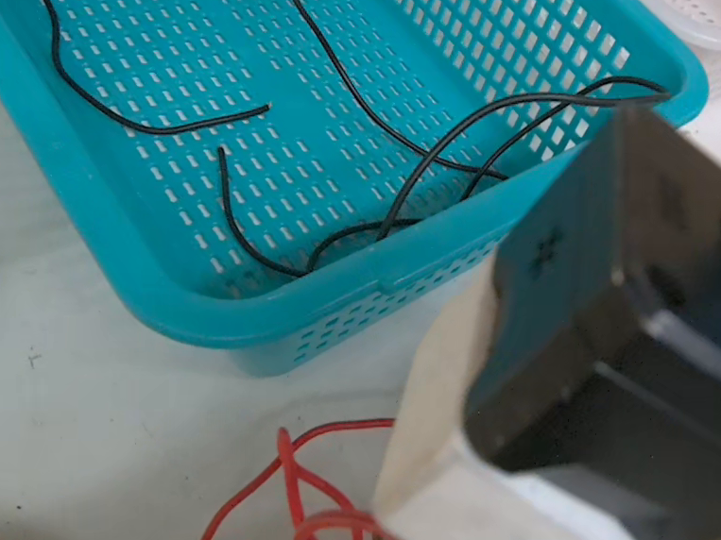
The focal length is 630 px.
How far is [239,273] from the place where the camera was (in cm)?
31.9

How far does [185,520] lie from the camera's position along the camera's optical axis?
25.7 centimetres

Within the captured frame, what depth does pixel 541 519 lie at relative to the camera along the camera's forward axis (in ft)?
0.196

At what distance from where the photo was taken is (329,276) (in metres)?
0.196

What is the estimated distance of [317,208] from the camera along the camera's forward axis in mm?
343

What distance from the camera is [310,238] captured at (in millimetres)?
333

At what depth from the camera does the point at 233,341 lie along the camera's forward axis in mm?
182

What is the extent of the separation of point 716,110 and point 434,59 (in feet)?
0.697

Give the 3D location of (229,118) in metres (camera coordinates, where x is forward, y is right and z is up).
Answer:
(0.370, -0.065, 0.075)

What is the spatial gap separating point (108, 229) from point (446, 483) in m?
0.158

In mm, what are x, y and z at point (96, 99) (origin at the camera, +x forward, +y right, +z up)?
(363, -126, 79)

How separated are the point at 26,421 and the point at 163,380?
0.048 m

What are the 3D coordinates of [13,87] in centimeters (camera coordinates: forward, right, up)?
(22.3, -10.0, 5.0)

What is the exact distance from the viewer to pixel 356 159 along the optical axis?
365 mm

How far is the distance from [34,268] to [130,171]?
62mm

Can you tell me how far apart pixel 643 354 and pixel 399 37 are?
1.342ft

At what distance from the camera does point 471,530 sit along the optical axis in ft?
0.211
